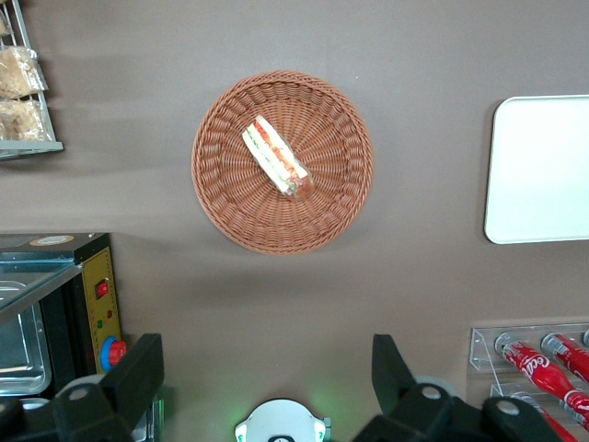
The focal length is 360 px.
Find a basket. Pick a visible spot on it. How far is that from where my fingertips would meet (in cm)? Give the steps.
Where the fingertips would meet: pixel (270, 340), depth ≈ 16.3 cm
Basket: pixel (314, 115), depth ≈ 59.7 cm
Forward = object depth - fingertip depth = 59.7 - 16.3 = 43.4 cm
Right of the fingertips ≈ 4.1 cm
Down from the fingertips ≈ -23.7 cm
Straight-line distance = √(forward² + right² + down²) = √(43.4² + 4.1² + (-23.7)²) = 49.6 cm
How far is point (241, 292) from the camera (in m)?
0.678
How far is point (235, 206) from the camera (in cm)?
62.6
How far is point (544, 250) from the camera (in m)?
0.691
